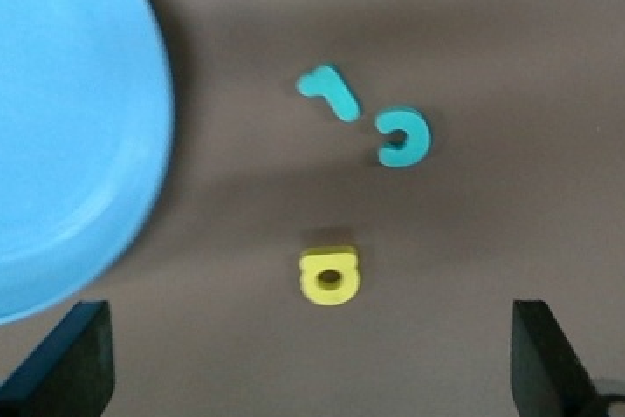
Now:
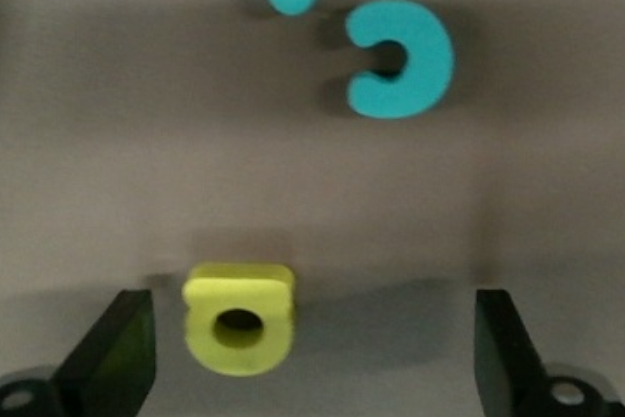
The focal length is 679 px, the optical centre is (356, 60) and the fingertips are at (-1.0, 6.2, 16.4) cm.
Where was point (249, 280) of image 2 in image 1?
[334, 254]
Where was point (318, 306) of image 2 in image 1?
[371, 264]
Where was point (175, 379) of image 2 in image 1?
[295, 312]
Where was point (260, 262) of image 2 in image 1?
[339, 244]
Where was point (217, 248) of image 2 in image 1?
[316, 237]
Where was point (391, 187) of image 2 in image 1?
[404, 200]
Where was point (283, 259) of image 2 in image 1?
[351, 241]
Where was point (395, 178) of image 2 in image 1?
[406, 195]
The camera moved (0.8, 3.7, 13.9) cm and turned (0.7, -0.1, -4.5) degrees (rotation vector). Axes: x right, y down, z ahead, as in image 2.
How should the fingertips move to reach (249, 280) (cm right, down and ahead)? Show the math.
Match in image 1: (334, 254)
Lens distortion: small
Without the rotation = (334, 254) rotated by (-0.7, 0.1, 4.5) degrees = (320, 261)
Parallax in x = 320 - 249 = 71 px
Pixels from centre = 320 - 356 = -36 px
Depth = (focal length * move right - pixels from centre * move ahead) / parallax = (679 * 0.8 - (-36) * 13.9) / 71 = (543.2 - (-500.4)) / 71 = 1043.6 / 71 = 14.7 cm
Right of the camera = (x - centre x) * depth / focal length = (249 - 356) * 14.7 / 679 = -2.3 cm
Down from the camera = (y - centre y) * depth / focal length = (280 - 60) * 14.7 / 679 = 4.8 cm
Offset = (right, down, depth) - fingertips = (-2.3, 4.8, 14.7) - (-1.0, 6.2, 16.4) = (-1.3, -1.4, -1.7) cm
Between the fingers? maybe
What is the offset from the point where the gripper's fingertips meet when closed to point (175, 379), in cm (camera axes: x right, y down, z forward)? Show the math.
Match in image 1: (295, 312)
Lens distortion: small
Without the rotation = (295, 312) rotated by (-0.7, 0.1, 4.5) degrees = (276, 316)
Parallax in x = 276 - 175 = 101 px
Pixels from centre = 276 - 356 = -80 px
Depth = (focal length * move right - pixels from centre * move ahead) / parallax = (679 * 0.8 - (-80) * 13.9) / 101 = (543.2 - (-1112)) / 101 = 1655.2 / 101 = 16.4 cm
Right of the camera = (x - centre x) * depth / focal length = (175 - 356) * 16.4 / 679 = -4.4 cm
Down from the camera = (y - centre y) * depth / focal length = (379 - 60) * 16.4 / 679 = 7.7 cm
Offset = (right, down, depth) - fingertips = (-4.4, 7.7, 16.4) - (-1.0, 6.2, 16.4) = (-3.4, 1.5, 0.0) cm
Between the fingers? maybe
